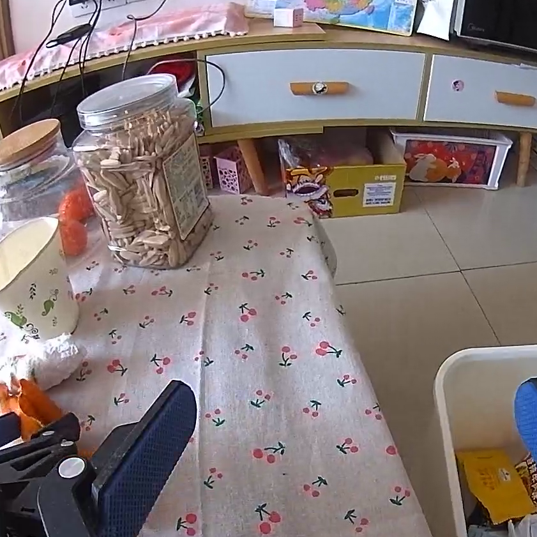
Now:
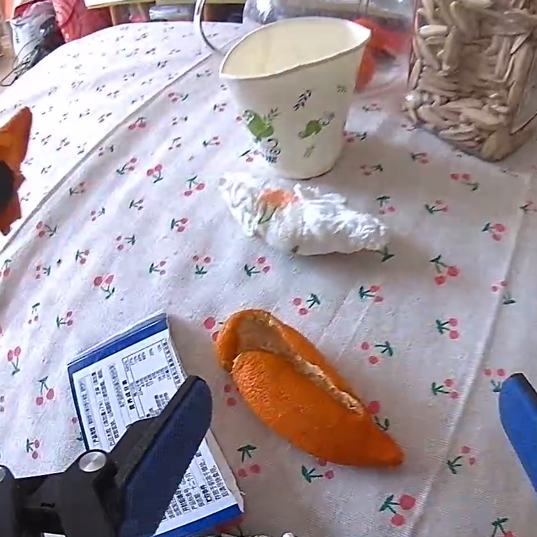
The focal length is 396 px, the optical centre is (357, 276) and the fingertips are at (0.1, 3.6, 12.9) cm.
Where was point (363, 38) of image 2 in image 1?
[54, 228]
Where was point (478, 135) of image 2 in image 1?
[161, 253]
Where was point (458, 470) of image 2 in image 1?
[213, 485]
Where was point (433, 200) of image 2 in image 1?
[143, 318]
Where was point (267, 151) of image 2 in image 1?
[30, 332]
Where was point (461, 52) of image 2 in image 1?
[123, 201]
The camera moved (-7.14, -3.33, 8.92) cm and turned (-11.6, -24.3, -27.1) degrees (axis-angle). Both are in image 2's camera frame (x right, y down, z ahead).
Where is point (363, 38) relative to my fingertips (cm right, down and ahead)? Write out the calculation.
In image 1: (54, 228)
Lens distortion: too large to triangulate
Depth by eye ≈ 18.5 cm
Right of the camera ≈ 0.3 cm
Down from the camera ≈ -12.8 cm
From the fingertips = (right, down, depth) - fingertips = (0.3, -12.8, 18.5) - (0.1, 3.6, 12.9) = (0.2, -16.4, 5.6) cm
Would closing now pinch that exact spot? no
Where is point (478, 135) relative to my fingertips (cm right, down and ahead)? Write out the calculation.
In image 1: (161, 253)
Lens distortion: too large to triangulate
Depth by eye ≈ 23.8 cm
Right of the camera ≈ 7.9 cm
Down from the camera ≈ -9.2 cm
From the fingertips = (right, down, depth) - fingertips = (7.9, -9.2, 23.8) - (0.1, 3.6, 12.9) = (7.8, -12.8, 10.9) cm
Would closing now pinch that exact spot? no
